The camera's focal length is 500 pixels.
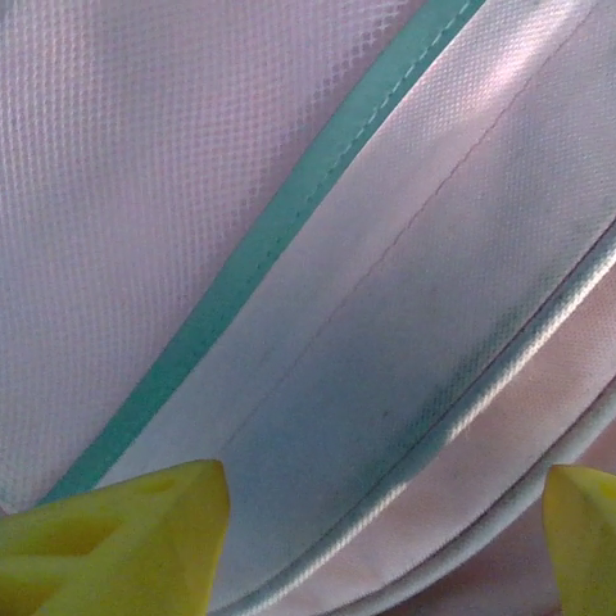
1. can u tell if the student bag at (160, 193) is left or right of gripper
left
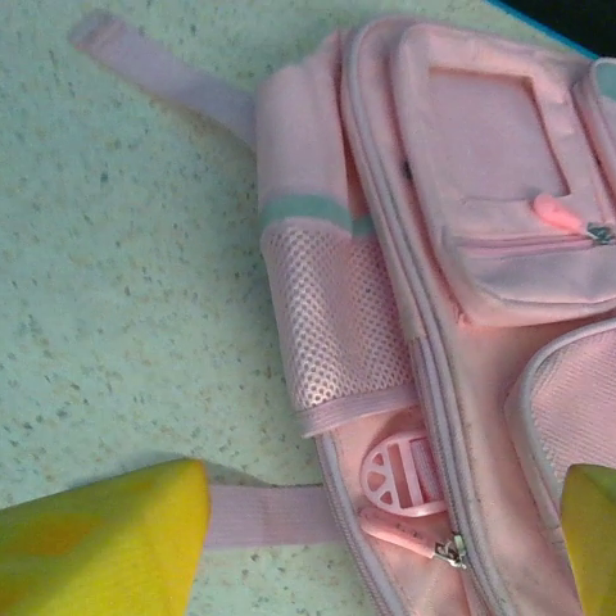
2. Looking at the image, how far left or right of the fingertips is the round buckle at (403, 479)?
right 0.8 centimeters
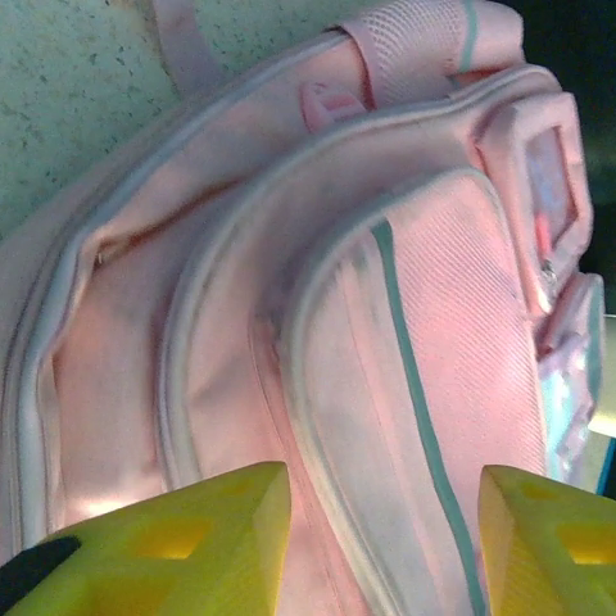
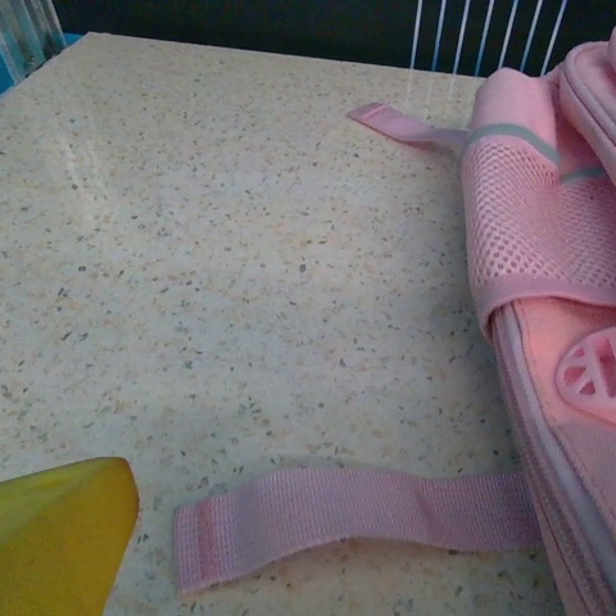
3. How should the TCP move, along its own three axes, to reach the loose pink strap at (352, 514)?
left 1.0 centimeters, down 6.0 centimeters, forward 4.5 centimeters
